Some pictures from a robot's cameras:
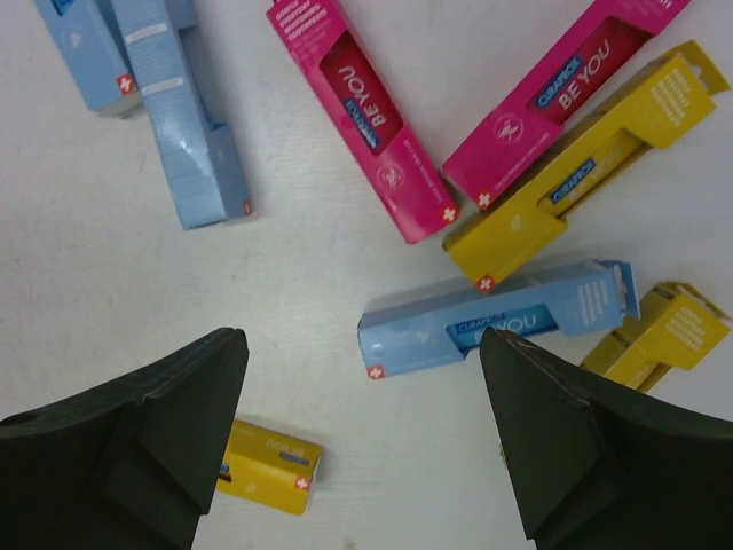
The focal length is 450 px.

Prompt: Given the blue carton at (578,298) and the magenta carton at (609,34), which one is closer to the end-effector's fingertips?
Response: the blue carton

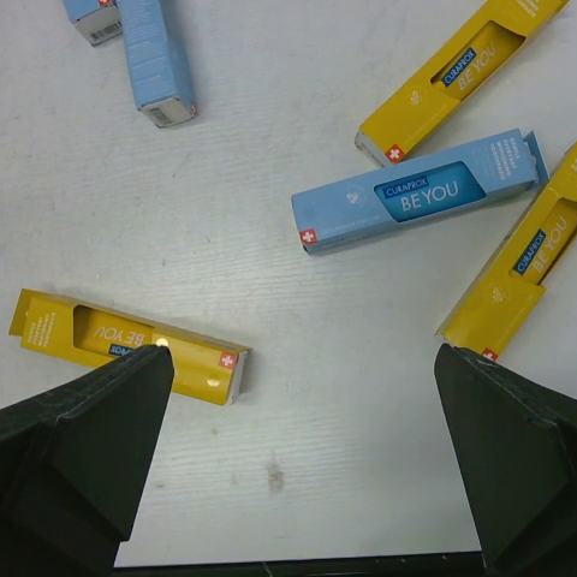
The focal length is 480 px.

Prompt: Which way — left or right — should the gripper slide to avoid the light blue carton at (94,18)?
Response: right

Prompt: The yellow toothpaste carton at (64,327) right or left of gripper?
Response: left

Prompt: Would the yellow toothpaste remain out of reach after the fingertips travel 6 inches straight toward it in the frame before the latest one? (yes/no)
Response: yes

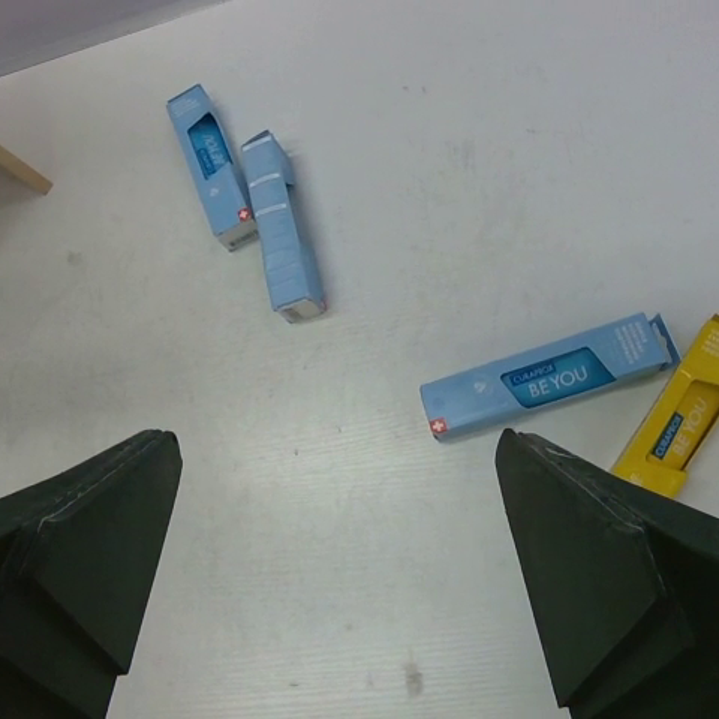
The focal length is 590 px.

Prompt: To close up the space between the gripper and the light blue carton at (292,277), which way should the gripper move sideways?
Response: left

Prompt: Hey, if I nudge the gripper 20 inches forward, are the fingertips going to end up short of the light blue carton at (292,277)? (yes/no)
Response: no

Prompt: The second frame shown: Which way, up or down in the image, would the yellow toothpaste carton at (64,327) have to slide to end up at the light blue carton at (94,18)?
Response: up

